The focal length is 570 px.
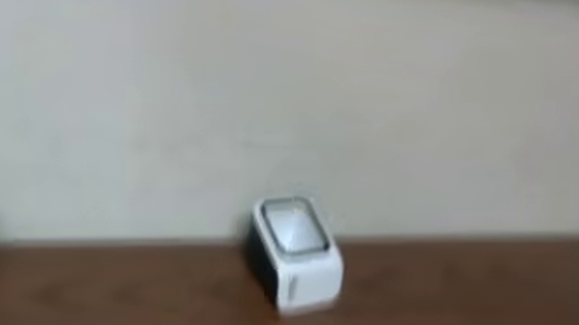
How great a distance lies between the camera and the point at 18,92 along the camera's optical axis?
23.19 inches

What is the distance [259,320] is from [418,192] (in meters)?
0.314

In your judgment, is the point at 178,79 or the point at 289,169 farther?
the point at 289,169

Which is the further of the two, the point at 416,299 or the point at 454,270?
the point at 454,270

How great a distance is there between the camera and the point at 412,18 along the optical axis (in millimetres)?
682

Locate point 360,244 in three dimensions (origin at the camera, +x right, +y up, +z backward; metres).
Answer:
(0.101, -0.119, -0.822)

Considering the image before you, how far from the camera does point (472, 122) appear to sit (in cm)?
78.3

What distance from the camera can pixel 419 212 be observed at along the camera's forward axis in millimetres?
843

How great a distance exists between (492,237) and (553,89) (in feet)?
0.818

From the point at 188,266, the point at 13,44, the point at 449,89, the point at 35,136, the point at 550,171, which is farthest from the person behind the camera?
the point at 550,171

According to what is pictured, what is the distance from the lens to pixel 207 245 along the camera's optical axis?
2.447ft

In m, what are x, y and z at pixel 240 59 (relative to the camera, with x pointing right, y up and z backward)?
(-0.057, 0.115, -0.645)

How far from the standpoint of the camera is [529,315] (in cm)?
74.7

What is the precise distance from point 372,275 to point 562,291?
278 mm

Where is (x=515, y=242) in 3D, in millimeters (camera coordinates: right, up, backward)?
(352, -127, -911)

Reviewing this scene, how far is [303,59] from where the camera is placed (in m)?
0.668

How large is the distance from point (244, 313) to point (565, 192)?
558mm

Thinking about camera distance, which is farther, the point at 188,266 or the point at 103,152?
the point at 188,266

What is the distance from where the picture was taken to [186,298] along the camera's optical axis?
0.651m

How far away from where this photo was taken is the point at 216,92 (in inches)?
25.87

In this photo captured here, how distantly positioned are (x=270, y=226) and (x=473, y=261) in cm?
33.8

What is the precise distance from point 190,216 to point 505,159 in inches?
17.86

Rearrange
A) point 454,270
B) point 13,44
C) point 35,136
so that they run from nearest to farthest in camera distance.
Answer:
point 13,44 → point 35,136 → point 454,270
